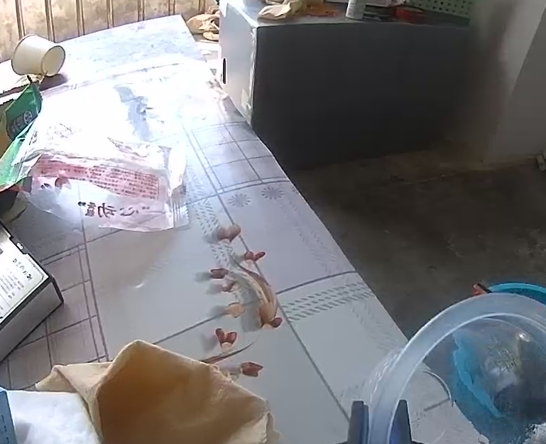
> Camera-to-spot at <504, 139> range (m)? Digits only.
1.175
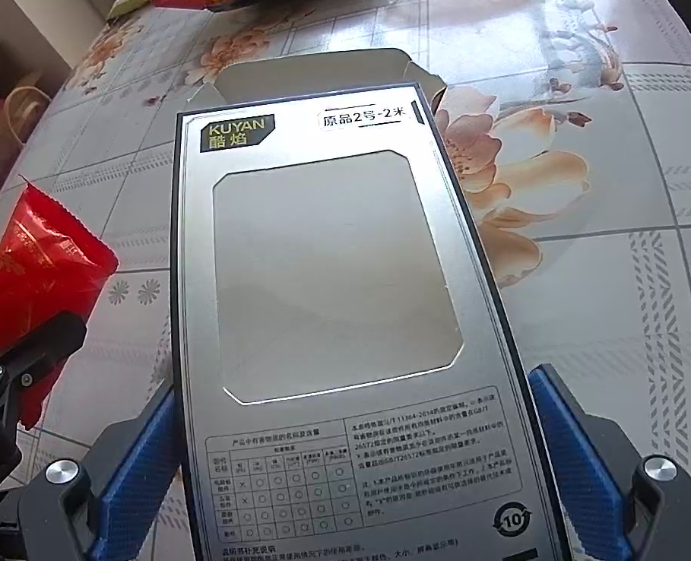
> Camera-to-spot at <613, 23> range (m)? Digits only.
0.199
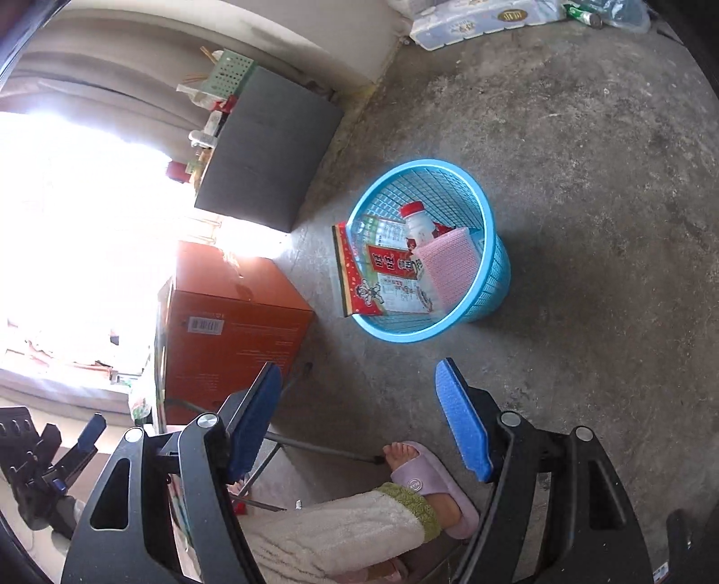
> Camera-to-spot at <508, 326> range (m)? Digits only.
0.423
